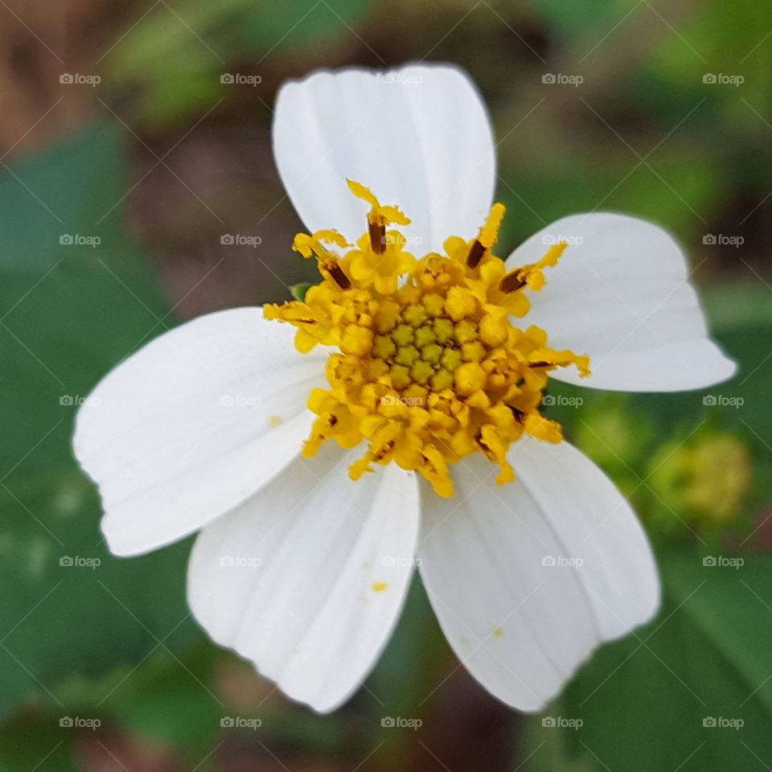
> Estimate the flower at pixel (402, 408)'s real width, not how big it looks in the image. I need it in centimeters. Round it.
2 centimeters.
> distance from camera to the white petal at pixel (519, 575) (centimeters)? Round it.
4 centimeters.
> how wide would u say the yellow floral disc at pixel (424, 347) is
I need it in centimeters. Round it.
1 centimeter.
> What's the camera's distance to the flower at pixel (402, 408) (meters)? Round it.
0.04 meters.
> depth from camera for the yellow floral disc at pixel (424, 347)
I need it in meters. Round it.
0.04 meters.
